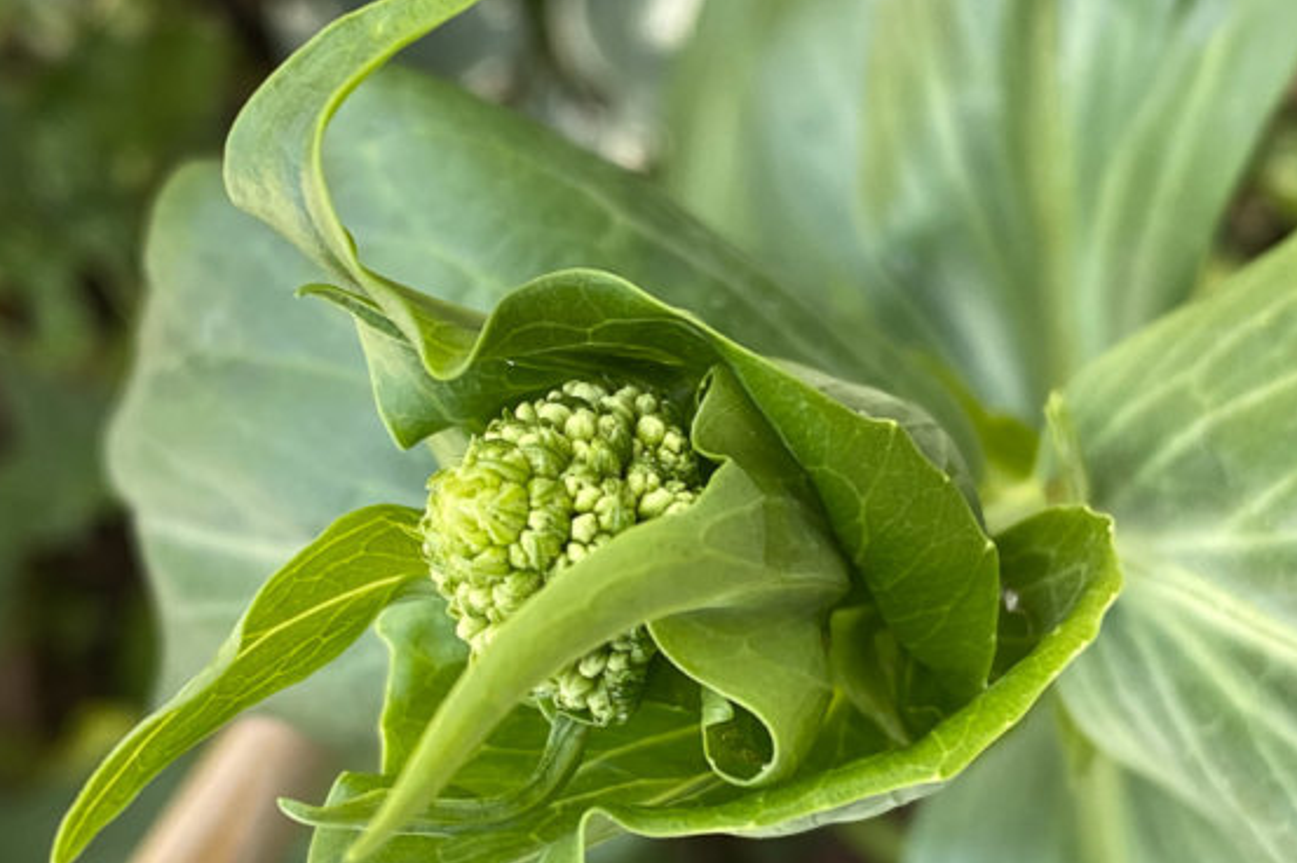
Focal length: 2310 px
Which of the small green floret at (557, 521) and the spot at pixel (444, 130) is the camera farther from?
spot at pixel (444, 130)

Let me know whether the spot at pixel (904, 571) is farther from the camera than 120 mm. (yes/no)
yes

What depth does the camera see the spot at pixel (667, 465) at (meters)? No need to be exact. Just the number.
0.21

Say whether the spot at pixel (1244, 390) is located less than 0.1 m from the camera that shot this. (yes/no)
no

